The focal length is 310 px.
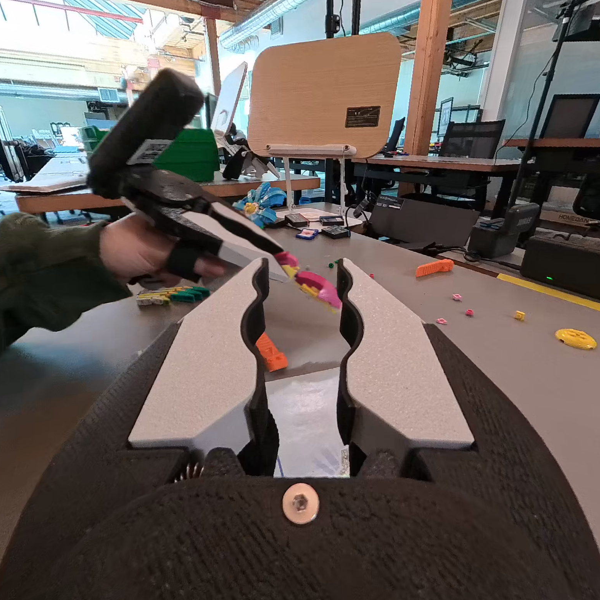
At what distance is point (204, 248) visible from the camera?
263mm

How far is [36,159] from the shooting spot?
3.20 metres

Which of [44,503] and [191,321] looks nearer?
[44,503]

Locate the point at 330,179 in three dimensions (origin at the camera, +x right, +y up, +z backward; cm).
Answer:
(9.8, 38.2, -96.4)

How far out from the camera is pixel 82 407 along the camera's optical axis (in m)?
0.23

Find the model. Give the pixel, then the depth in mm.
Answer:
(312,285), 275 mm

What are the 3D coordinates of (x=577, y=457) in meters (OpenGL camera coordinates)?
(0.174, -0.098, -0.196)

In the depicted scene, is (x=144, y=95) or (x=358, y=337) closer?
(x=358, y=337)

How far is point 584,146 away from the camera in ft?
3.97

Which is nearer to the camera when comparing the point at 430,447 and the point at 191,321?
the point at 430,447

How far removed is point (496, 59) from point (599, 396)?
424.6 centimetres

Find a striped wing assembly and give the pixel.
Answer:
(170,295)

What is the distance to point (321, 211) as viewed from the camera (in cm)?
84.1

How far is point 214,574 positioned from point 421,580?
1.12 inches

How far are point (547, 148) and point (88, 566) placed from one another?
1.87 m

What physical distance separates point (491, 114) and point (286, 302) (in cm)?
408.2

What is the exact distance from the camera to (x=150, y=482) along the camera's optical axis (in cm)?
5.8

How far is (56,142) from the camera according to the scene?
488.5 cm

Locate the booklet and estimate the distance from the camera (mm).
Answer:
[302, 419], 221 mm

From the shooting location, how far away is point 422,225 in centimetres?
65.3
